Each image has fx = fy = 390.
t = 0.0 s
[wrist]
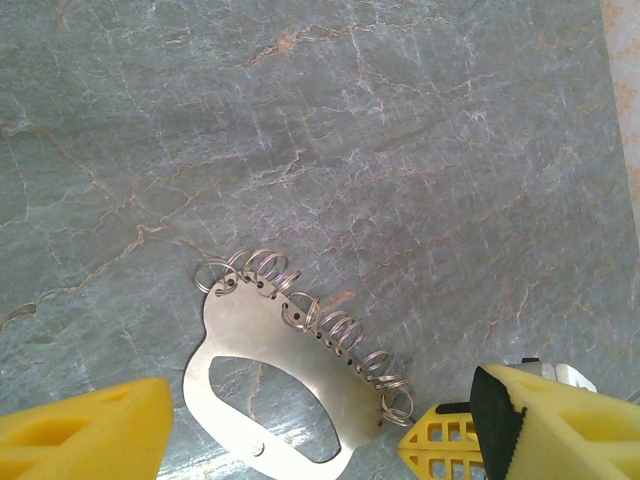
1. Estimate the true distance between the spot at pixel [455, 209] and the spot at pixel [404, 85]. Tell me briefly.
Around 11.0 centimetres, point to point.
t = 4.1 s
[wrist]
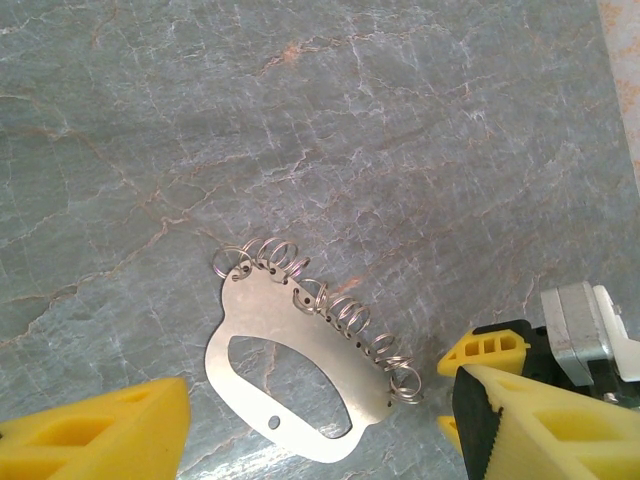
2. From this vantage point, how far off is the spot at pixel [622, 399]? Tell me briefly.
Roughly 19.2 centimetres.
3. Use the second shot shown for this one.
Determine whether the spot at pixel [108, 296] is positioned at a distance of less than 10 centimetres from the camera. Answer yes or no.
No
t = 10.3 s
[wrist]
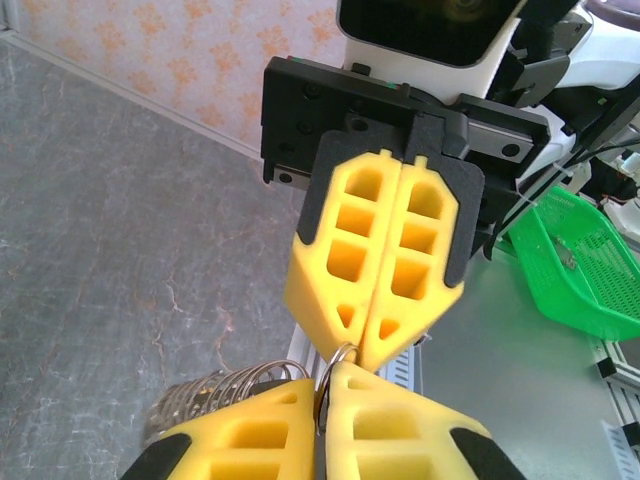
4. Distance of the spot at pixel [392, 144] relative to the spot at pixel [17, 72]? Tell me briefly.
It comes to 71.8 centimetres.
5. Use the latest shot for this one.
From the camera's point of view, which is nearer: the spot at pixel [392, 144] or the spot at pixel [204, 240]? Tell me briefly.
It looks like the spot at pixel [392, 144] is nearer.
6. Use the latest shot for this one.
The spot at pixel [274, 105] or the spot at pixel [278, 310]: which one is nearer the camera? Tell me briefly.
the spot at pixel [274, 105]
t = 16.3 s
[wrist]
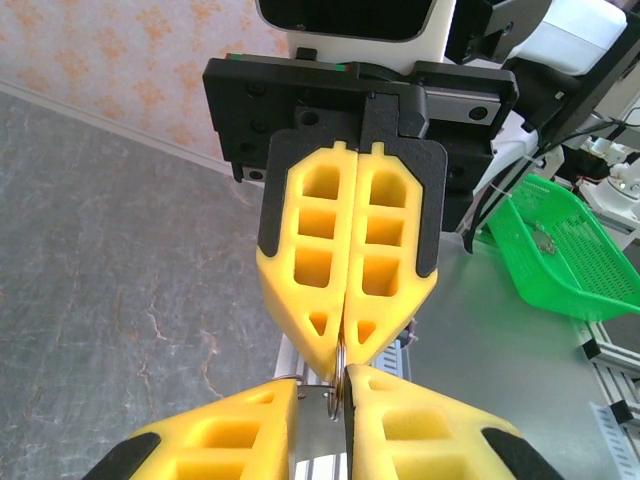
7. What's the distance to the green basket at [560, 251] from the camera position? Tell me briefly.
Estimated at 91.4 centimetres.
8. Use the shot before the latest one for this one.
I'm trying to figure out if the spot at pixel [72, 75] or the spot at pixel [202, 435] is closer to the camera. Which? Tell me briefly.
Going with the spot at pixel [202, 435].
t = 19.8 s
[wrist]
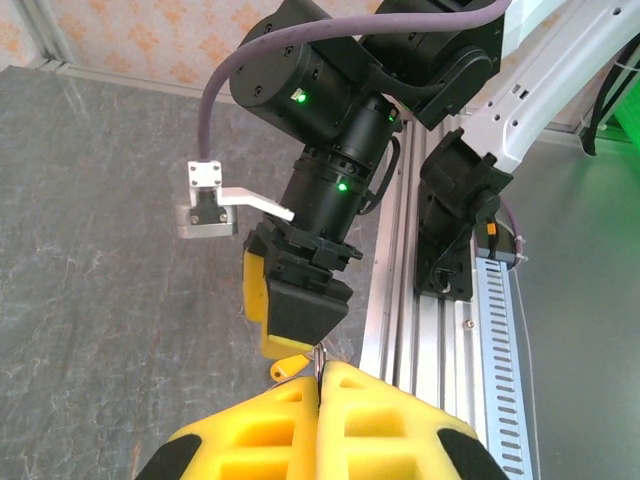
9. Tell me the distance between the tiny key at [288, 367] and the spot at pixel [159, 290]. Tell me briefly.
17.7 centimetres or so.
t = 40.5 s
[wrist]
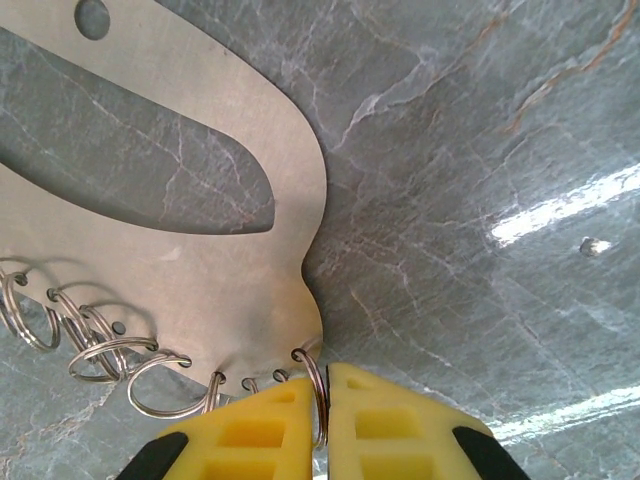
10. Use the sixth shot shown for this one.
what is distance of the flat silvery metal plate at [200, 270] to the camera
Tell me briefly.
Around 9.9 centimetres.
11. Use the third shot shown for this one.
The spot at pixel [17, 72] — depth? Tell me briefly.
60.2 centimetres from the camera.
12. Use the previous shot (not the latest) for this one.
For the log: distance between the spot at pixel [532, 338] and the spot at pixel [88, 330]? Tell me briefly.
49.5 centimetres
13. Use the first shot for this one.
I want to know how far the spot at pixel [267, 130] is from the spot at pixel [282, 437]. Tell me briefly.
Roughly 18.0 centimetres in a straight line.
